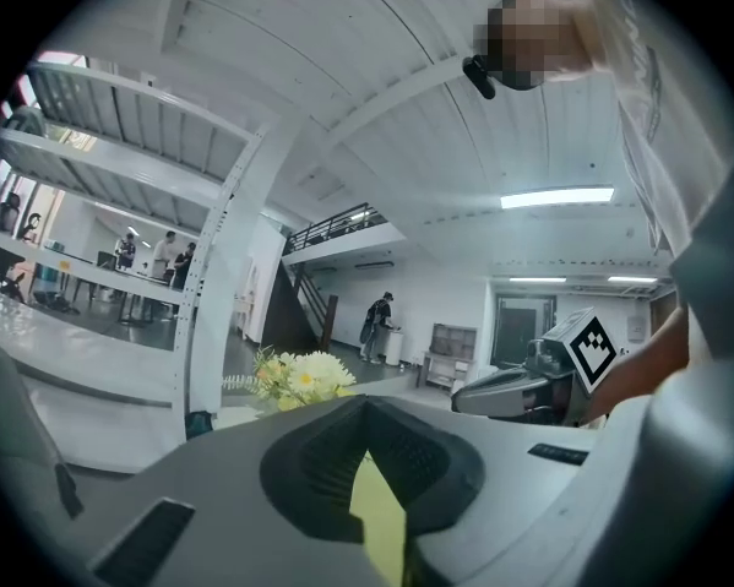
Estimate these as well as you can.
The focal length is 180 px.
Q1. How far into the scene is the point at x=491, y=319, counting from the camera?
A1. 420.9 centimeters.

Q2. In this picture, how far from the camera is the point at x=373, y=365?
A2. 344.3 centimeters.

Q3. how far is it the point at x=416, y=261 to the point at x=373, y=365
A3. 262.9 centimeters.

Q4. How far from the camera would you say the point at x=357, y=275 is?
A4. 546.0 centimeters.

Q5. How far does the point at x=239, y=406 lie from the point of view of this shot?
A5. 113.4 centimeters.

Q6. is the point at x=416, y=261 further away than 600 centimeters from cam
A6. No.

